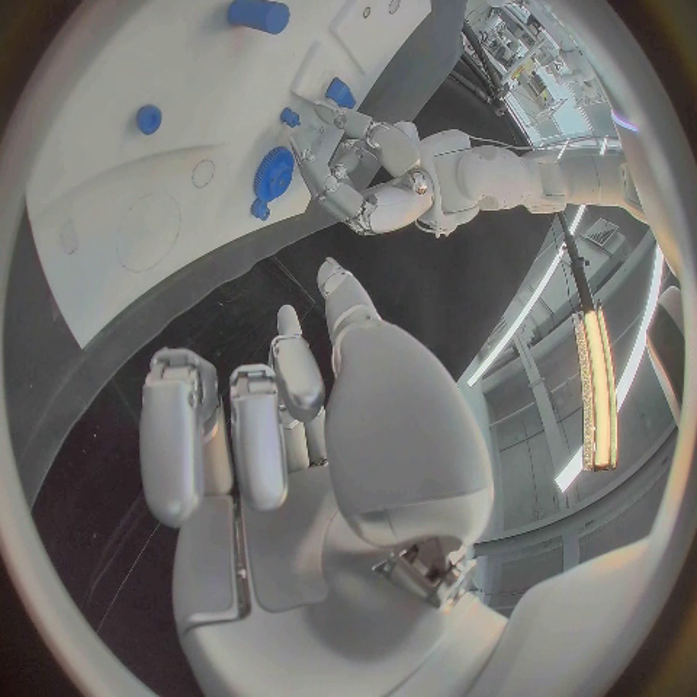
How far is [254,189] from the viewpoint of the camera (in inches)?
7.56

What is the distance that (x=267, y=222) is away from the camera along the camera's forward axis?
0.925 feet

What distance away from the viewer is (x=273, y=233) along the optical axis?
0.327 meters

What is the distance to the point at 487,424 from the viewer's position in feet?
7.382

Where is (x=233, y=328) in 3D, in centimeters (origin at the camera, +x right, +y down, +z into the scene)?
(-41.3, -5.9, 67.8)

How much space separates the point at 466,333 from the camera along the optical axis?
42.76 inches

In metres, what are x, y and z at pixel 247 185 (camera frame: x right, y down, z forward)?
(-0.109, -0.151, 0.182)

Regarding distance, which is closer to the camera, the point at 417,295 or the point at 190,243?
the point at 190,243

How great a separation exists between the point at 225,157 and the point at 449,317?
3.908 ft

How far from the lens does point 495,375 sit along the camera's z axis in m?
2.369

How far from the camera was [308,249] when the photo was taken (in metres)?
0.911

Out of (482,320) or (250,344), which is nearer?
(250,344)

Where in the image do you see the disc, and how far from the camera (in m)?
(272, 176), 0.187 m

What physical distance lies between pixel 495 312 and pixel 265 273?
4.451 feet

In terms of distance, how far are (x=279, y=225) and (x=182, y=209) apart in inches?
8.76

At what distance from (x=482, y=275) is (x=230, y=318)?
4.325 ft

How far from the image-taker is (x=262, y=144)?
0.154 metres

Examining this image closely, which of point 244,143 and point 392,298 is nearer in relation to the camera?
point 244,143
